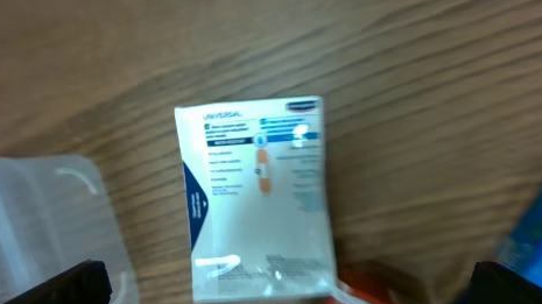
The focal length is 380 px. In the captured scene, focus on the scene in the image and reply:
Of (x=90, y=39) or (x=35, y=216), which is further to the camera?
(x=90, y=39)

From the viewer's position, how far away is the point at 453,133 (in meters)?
0.232

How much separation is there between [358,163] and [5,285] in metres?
0.252

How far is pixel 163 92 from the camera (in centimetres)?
24.5

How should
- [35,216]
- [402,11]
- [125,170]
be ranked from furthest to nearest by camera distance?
[125,170] > [402,11] > [35,216]

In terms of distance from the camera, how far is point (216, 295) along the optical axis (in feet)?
0.694

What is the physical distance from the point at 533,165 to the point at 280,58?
0.563 ft

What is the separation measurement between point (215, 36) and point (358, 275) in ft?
0.576

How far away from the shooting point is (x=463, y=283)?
238 millimetres

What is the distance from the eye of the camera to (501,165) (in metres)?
0.231

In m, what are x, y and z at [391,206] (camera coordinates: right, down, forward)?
(0.077, 0.035, 0.239)

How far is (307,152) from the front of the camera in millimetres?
198

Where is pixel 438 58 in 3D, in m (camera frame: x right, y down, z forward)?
(0.104, -0.058, 0.229)

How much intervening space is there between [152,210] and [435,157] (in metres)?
0.185

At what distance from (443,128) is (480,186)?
44 mm

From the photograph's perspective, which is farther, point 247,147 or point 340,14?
point 340,14

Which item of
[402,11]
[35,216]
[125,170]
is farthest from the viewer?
[125,170]

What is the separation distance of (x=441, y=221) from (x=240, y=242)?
0.418 feet

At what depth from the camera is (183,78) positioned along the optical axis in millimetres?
243

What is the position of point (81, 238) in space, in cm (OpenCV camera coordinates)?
(-12.6, 5.7, 25.6)

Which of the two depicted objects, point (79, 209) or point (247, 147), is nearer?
point (247, 147)

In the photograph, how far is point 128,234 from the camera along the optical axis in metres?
0.254

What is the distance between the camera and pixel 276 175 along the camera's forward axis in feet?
0.662
